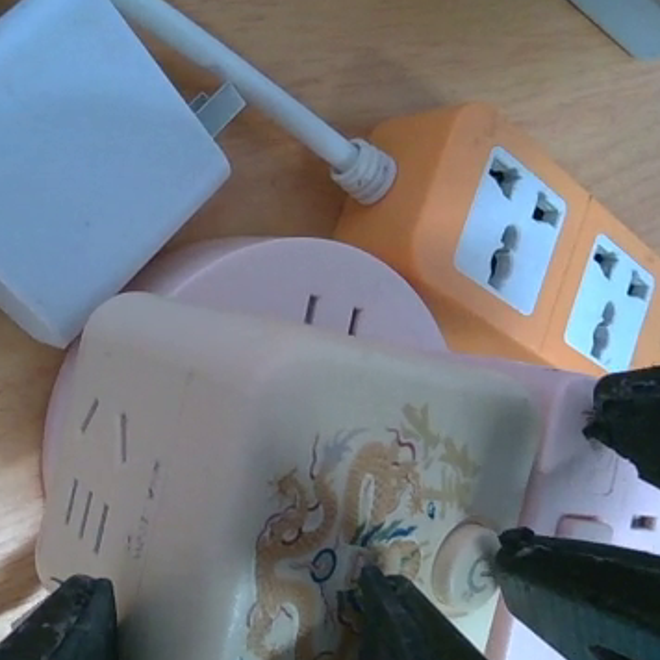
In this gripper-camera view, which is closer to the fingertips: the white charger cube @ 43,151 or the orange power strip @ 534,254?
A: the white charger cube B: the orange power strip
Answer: A
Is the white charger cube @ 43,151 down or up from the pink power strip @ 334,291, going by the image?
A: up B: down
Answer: A
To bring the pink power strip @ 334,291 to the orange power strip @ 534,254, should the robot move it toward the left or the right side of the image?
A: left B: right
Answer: B
